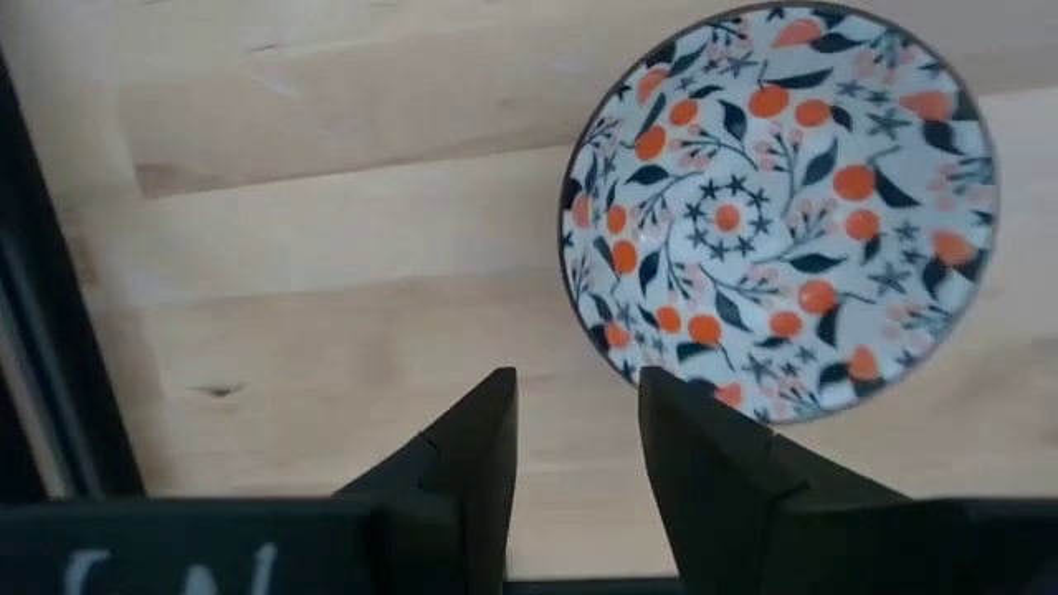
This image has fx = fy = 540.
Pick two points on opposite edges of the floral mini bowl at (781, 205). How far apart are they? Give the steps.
Physical span ≈ 12.0 cm
Opposite edges: (576, 145), (983, 267)
Span in pixels = √((983 − 576)² + (267 − 145)²) = 425 px
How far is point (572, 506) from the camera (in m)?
0.247
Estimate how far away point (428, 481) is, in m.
0.062
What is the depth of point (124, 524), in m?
0.035
